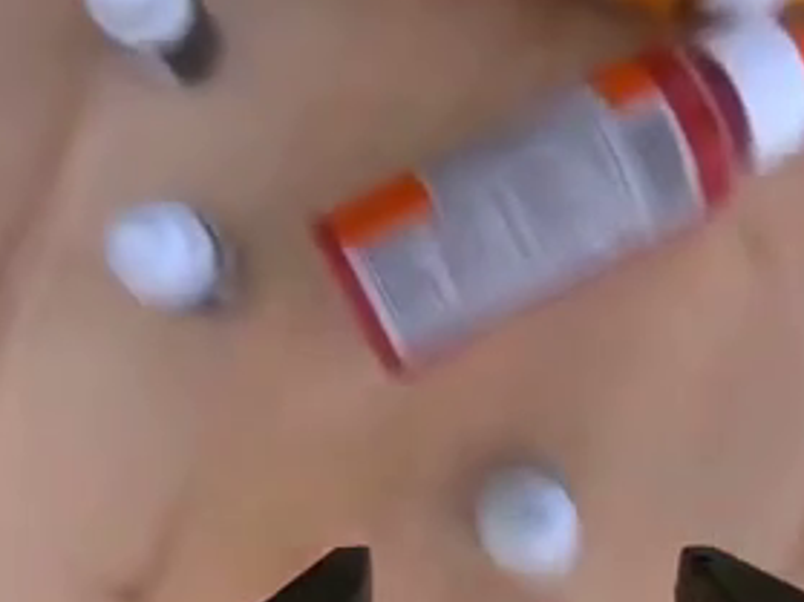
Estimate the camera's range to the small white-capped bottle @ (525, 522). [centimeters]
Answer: 20.1
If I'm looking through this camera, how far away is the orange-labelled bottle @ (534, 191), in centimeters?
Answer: 16.5
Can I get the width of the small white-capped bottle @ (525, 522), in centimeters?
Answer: 2.2
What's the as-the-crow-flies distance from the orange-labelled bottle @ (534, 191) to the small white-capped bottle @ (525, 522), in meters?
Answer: 0.071
